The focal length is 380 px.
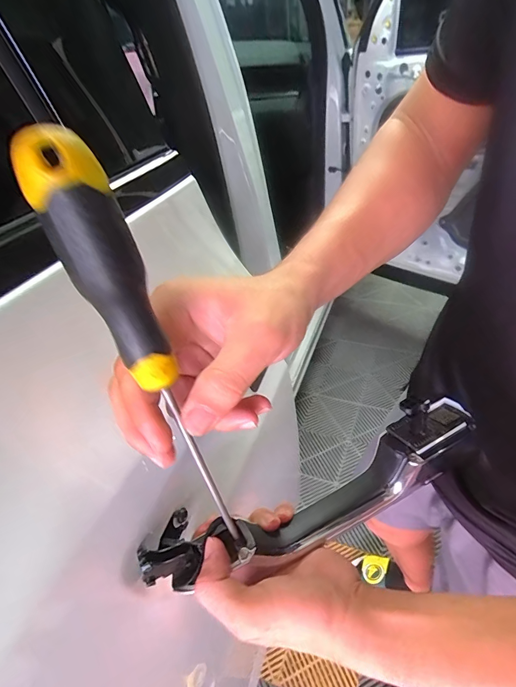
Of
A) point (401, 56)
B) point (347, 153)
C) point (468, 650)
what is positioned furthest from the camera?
point (347, 153)

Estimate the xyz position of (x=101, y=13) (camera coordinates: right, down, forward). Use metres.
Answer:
(-0.305, -0.658, 0.855)

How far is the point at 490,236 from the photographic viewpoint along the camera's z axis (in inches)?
8.73

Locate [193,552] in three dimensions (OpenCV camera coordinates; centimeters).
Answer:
(-4.3, 14.4, 25.4)

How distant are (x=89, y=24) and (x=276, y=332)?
0.96m

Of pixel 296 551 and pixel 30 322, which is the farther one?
pixel 296 551

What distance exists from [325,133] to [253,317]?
170.2 centimetres

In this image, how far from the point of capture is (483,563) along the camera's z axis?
0.36 metres

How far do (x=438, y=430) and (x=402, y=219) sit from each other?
0.19 meters

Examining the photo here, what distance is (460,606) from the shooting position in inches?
8.44

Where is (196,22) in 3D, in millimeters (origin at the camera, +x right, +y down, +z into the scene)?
(-102, -562, 731)

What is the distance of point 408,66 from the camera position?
1354 millimetres

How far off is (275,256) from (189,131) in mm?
383

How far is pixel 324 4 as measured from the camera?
141.2 cm

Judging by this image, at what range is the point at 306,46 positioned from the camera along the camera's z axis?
1548mm

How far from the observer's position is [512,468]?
270 millimetres

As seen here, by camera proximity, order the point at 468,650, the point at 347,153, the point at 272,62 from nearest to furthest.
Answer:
the point at 468,650 → the point at 272,62 → the point at 347,153

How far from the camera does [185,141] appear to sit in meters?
1.07

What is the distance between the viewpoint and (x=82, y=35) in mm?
864

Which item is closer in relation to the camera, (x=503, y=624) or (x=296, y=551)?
(x=503, y=624)

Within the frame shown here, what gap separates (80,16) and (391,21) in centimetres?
97.8

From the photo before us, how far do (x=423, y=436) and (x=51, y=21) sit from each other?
36.38 inches

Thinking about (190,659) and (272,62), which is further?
(272,62)
